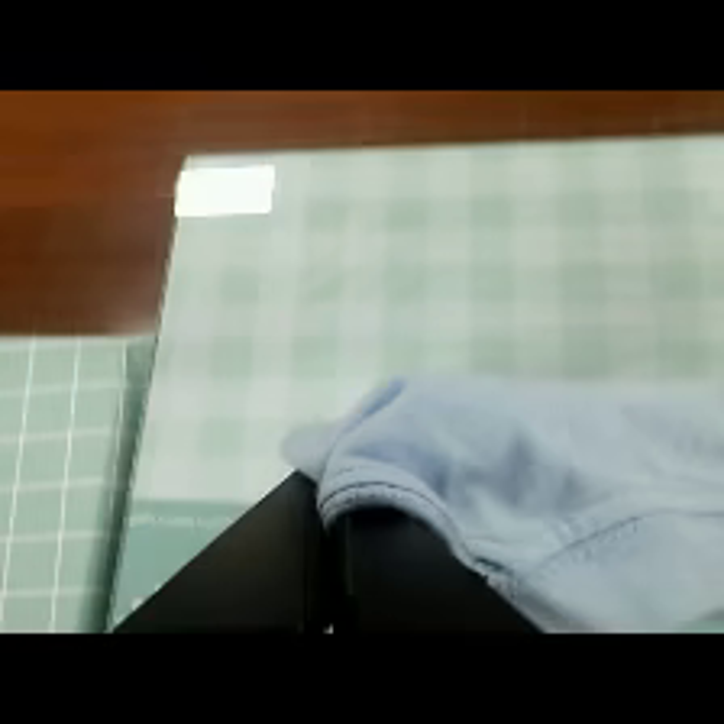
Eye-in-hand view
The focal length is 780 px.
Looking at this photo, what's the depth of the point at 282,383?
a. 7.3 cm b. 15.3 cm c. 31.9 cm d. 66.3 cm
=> d
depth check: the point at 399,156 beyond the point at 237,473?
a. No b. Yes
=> b
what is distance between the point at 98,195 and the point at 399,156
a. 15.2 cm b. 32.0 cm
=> b
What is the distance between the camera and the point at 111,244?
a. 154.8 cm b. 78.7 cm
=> b
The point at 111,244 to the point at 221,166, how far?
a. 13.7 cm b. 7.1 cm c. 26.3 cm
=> a
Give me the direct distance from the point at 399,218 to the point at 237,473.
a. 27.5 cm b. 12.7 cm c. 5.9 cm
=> a
